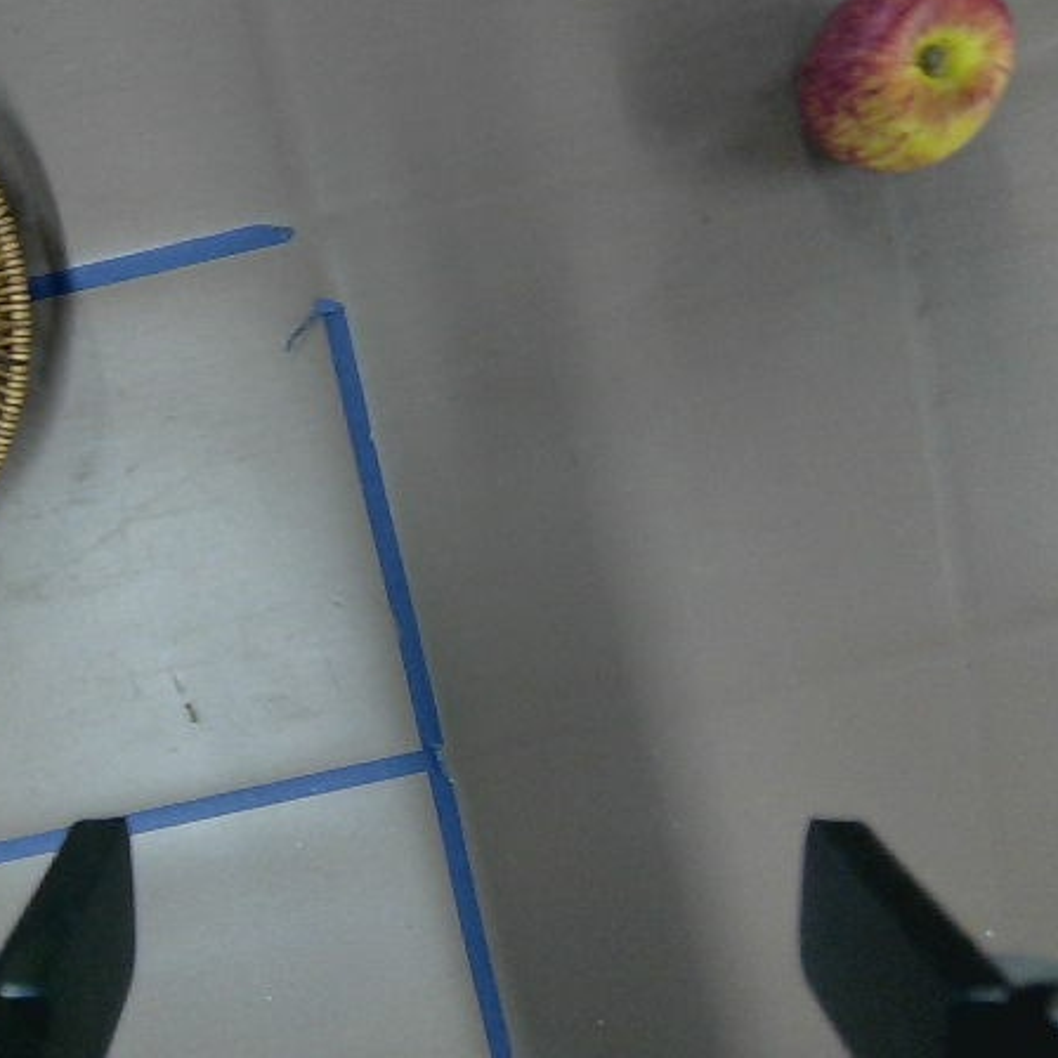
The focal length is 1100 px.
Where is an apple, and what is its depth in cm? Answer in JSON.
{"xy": [905, 72], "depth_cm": 39.5}
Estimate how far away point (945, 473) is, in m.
0.486
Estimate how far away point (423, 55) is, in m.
0.443
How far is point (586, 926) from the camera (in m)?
0.496
